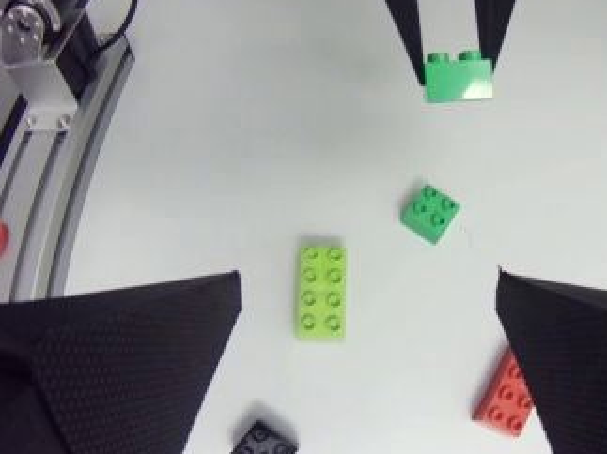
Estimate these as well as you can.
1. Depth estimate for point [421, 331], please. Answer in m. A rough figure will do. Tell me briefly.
The distance between the lens and point [421, 331] is 0.29 m.
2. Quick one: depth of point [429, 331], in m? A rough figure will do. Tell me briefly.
From the viewpoint of this photo, point [429, 331] is 0.29 m away.
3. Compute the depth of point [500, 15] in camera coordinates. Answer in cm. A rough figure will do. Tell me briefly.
Seen from the camera, point [500, 15] lies at a depth of 16 cm.
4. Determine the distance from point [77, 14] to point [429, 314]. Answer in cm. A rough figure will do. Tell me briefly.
From point [77, 14] to point [429, 314] it is 37 cm.
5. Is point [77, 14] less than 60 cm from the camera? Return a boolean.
true
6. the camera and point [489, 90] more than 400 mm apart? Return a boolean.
false
